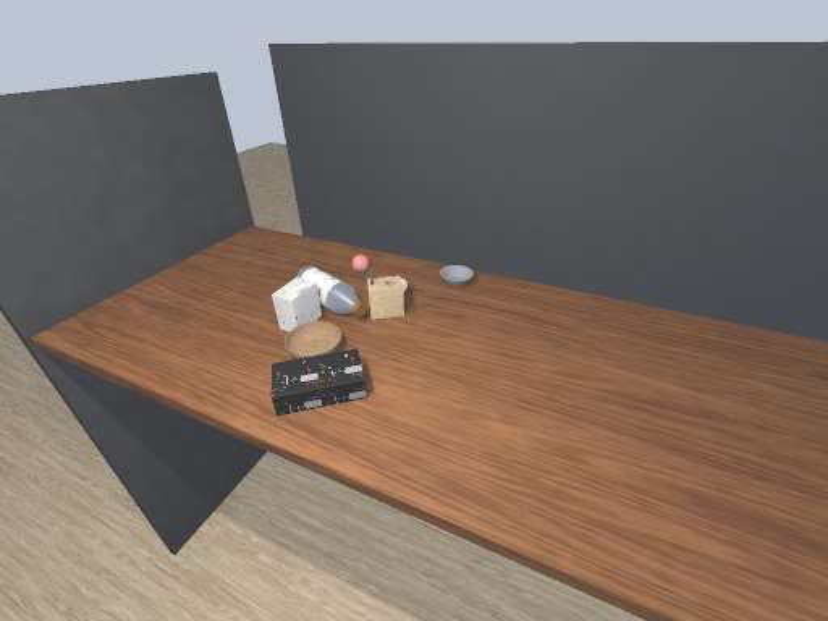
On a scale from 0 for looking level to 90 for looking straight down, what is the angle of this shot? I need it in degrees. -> Roughly 34°.
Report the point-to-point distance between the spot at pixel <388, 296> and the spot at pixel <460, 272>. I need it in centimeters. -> Roughly 23.9 centimetres.
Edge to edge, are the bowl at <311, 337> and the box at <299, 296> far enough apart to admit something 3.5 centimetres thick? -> No.
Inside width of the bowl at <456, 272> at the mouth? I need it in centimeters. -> Roughly 7.2 centimetres.
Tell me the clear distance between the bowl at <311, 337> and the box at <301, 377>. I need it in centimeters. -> Roughly 1.2 centimetres.
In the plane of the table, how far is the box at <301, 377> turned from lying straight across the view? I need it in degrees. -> Roughly 15°.
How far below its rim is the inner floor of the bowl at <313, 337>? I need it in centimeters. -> Roughly 3.0 centimetres.
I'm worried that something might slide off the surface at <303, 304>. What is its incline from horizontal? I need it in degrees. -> Roughly 89°.
